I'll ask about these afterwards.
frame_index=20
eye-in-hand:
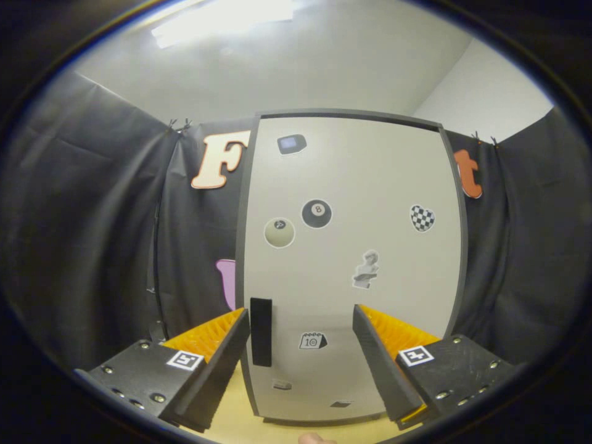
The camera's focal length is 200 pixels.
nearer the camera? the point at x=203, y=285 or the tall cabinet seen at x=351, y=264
The tall cabinet seen at x=351, y=264
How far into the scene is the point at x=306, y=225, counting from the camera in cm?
About 28.0 cm
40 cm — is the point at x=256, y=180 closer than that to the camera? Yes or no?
Yes
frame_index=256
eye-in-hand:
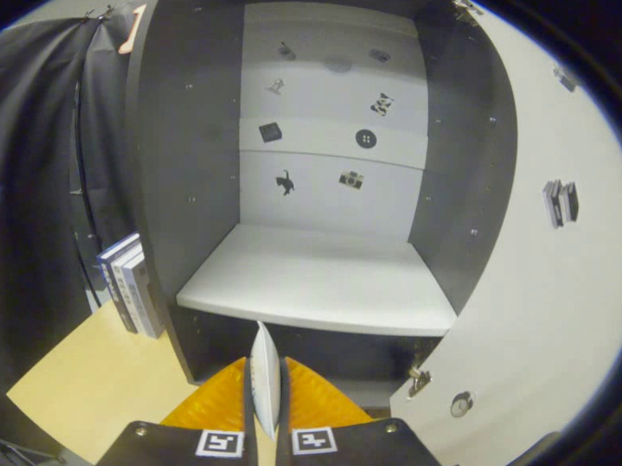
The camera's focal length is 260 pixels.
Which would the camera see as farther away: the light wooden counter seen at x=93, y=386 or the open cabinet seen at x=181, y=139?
The light wooden counter
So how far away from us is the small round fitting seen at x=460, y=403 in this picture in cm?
About 17.4 cm
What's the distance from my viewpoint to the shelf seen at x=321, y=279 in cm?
About 31.2 cm
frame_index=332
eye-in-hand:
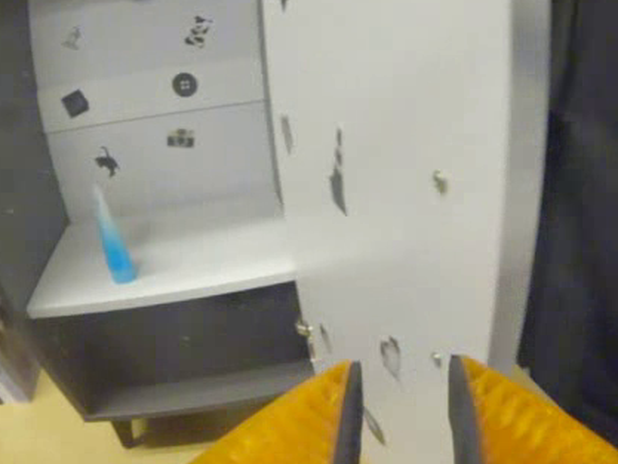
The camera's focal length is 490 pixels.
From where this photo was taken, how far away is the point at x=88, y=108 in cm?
About 66.4 cm
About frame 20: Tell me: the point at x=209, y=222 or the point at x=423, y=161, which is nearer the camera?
The point at x=423, y=161
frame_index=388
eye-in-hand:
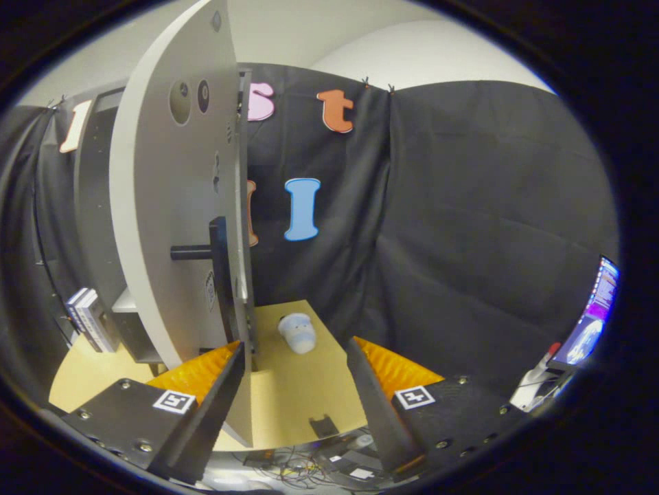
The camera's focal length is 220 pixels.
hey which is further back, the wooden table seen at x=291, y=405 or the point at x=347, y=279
The point at x=347, y=279
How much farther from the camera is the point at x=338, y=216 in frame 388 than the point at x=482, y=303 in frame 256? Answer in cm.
95.7 cm
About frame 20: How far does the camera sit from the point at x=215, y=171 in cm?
About 78.9 cm
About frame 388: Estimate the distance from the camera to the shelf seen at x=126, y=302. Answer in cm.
About 34.2 cm
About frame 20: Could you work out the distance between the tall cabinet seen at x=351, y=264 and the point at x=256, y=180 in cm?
About 19.8 cm
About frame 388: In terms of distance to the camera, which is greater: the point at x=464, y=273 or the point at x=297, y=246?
The point at x=297, y=246
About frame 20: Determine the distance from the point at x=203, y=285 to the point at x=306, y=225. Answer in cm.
About 63.7 cm
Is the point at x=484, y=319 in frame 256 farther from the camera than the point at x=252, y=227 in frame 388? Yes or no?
No
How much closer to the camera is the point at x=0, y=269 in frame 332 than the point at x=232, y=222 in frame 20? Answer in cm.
28.2 cm
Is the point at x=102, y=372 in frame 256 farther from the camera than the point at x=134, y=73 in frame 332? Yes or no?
No
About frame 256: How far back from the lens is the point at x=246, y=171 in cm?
About 47.1 cm
